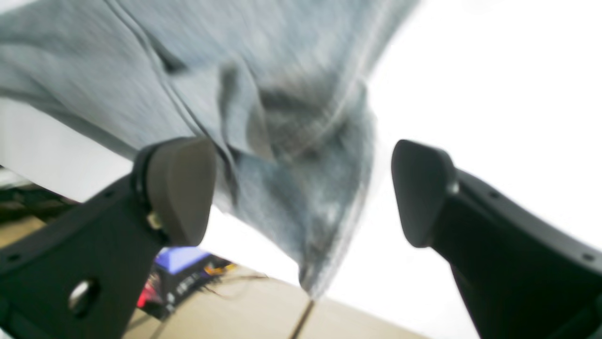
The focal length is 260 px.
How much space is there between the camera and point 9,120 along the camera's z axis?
34.6 centimetres

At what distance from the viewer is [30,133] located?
1.087ft

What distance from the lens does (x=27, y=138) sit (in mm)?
336

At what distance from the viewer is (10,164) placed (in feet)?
1.20
